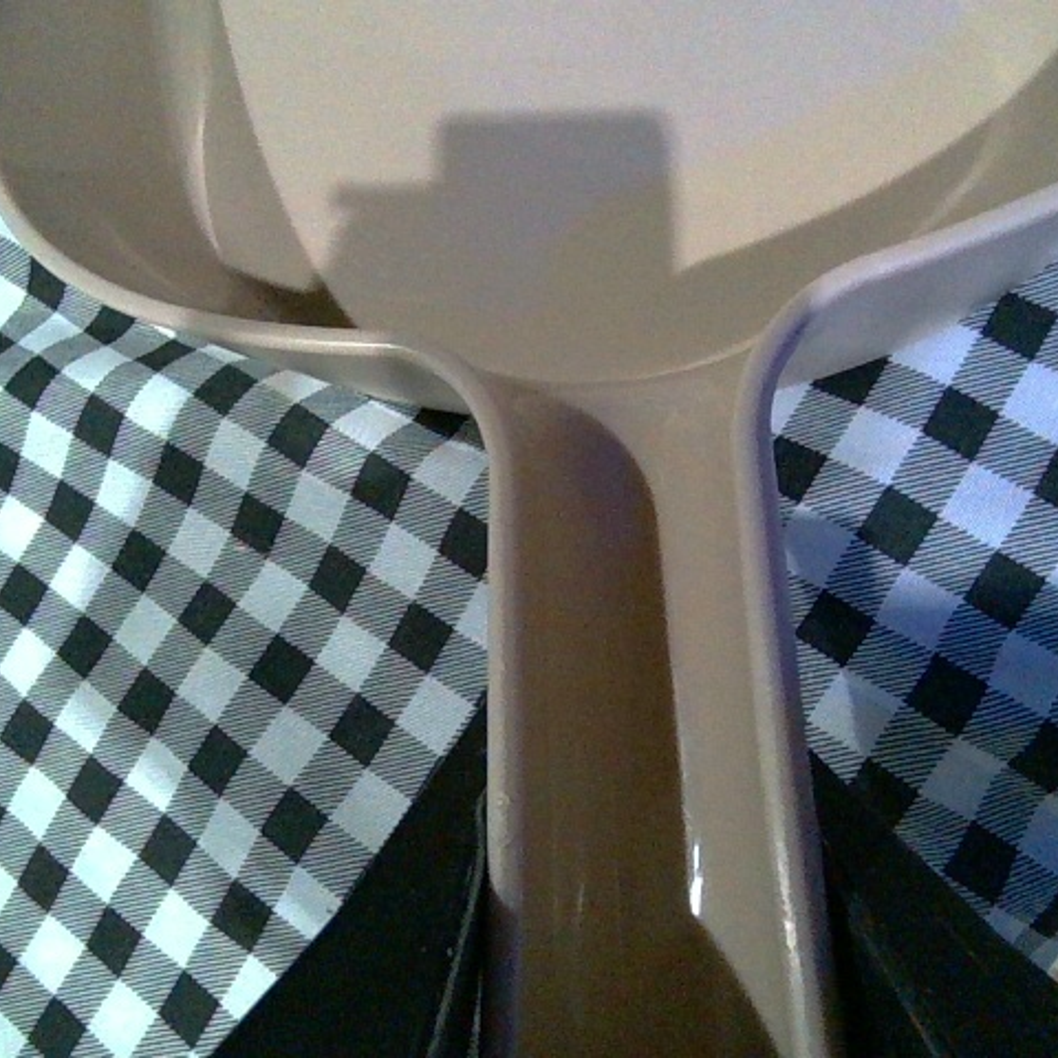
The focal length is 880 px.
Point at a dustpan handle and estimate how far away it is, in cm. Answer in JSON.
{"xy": [653, 858], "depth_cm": 8.6}
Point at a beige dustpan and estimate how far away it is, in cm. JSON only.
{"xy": [565, 208], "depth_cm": 17.3}
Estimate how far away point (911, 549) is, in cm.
14.7
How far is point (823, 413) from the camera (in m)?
0.154
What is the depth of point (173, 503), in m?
0.179
